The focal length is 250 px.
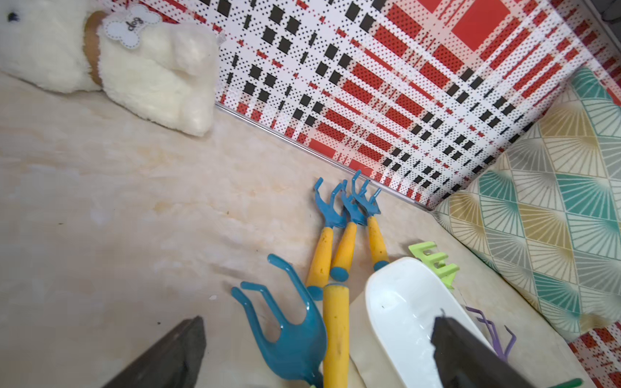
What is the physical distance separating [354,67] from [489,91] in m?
0.29

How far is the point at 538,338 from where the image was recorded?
50.9 cm

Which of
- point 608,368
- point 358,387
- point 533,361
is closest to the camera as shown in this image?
point 358,387

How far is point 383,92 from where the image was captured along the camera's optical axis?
1.665ft

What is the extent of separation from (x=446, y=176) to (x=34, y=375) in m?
0.75

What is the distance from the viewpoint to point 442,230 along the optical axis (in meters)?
0.61

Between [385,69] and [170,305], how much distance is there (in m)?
0.49

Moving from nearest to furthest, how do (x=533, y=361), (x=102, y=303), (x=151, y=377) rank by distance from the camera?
1. (x=151, y=377)
2. (x=102, y=303)
3. (x=533, y=361)

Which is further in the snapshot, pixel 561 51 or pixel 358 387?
pixel 561 51

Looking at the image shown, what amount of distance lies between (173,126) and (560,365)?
817mm

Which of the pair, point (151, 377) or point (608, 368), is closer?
point (151, 377)

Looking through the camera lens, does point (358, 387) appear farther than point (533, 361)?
No

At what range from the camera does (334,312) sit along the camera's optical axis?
0.727 feet

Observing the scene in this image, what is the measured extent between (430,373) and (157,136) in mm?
459

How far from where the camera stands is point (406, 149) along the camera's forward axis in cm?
60.2

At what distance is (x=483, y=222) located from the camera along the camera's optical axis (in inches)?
22.00

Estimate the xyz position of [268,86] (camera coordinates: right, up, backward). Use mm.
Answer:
(-83, 203, -496)

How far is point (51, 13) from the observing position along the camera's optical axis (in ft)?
0.83

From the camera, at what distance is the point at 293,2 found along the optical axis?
40.5cm

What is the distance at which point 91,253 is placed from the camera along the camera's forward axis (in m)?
0.22

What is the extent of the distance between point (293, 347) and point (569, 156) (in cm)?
60.4

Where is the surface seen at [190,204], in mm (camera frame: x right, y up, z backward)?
(-140, -12, -295)

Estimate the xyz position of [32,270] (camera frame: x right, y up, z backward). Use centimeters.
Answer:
(-20.8, -5.4, -19.0)
